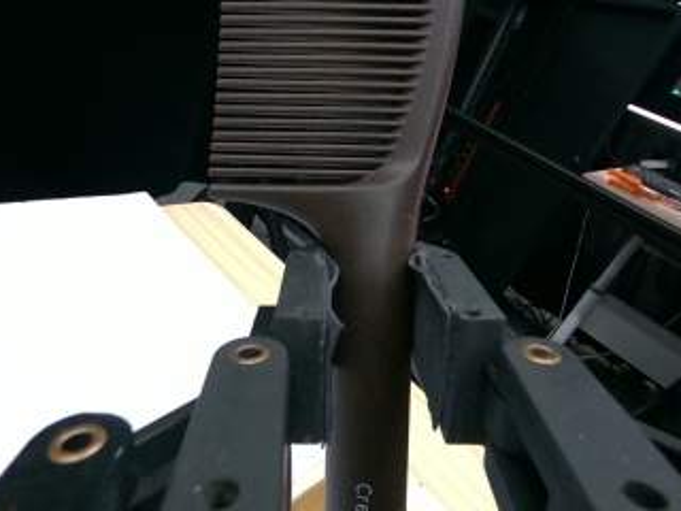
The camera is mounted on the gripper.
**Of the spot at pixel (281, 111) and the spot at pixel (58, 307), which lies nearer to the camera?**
spot at pixel (281, 111)

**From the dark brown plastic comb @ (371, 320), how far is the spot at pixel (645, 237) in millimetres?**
878

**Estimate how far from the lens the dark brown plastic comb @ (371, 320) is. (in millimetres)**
94

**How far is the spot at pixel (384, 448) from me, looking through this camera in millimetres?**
95

